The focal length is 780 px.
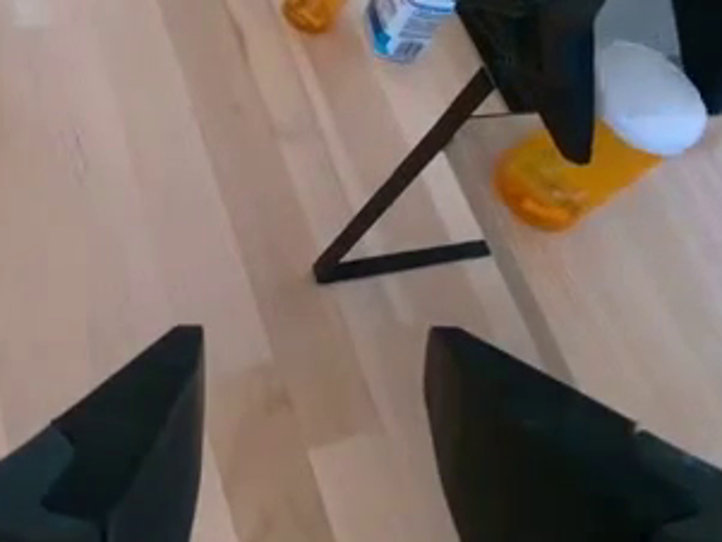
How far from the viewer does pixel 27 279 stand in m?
0.373

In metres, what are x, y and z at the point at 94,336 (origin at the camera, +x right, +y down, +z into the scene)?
(-0.134, 0.033, 0.375)

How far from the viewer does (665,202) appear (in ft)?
1.191

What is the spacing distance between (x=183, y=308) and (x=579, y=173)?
20.9 cm

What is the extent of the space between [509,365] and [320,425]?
0.323 m

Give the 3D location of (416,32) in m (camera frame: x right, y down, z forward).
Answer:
(0.036, -0.165, 0.537)

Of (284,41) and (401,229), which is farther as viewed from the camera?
(284,41)

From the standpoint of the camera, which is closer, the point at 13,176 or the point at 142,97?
the point at 13,176

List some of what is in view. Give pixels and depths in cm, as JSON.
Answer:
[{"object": "orange bottle", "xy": [581, 171], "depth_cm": 30.3}]

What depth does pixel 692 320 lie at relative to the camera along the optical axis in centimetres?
33.5

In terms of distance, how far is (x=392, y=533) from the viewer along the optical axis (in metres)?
0.396

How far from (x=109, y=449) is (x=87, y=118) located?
1.322 ft

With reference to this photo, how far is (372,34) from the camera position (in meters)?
0.553

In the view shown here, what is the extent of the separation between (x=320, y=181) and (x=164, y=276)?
0.124 meters

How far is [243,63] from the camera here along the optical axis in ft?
1.645

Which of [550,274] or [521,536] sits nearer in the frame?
[521,536]

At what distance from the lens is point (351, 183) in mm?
491

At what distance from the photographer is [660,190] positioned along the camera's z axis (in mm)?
365
